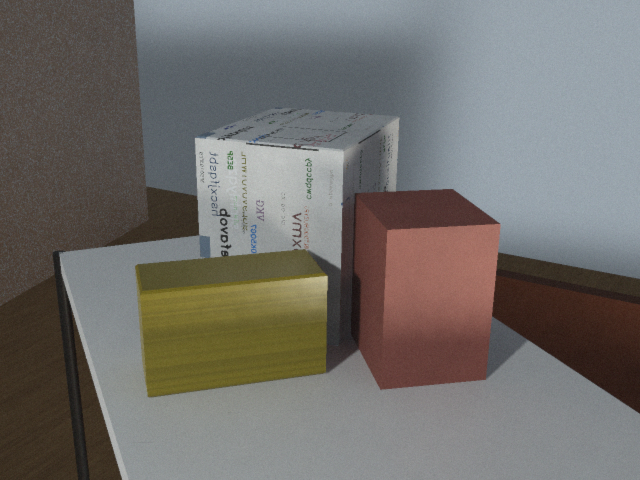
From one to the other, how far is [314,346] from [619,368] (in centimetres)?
52.3

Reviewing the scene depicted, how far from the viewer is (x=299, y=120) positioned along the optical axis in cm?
40.4

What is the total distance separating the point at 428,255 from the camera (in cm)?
31.3

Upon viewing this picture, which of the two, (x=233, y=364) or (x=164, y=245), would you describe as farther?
(x=164, y=245)

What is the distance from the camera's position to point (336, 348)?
1.203ft

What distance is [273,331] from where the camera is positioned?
12.89 inches

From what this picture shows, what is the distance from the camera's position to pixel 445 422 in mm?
306

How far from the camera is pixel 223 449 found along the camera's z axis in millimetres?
287

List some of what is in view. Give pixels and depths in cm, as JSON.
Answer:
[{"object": "box", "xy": [294, 189], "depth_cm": 35.0}]

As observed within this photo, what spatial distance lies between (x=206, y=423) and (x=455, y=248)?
0.412 feet

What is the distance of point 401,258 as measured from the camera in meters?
0.311

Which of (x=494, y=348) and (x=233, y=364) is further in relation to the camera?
(x=494, y=348)

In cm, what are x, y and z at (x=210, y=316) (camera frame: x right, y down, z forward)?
(-4.6, 3.2, 31.6)

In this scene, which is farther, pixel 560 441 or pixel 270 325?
pixel 270 325

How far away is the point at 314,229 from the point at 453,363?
88mm

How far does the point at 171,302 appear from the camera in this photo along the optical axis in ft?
1.015

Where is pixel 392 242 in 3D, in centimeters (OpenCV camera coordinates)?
(3.0, 0.1, 30.8)

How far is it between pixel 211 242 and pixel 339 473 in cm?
14.6
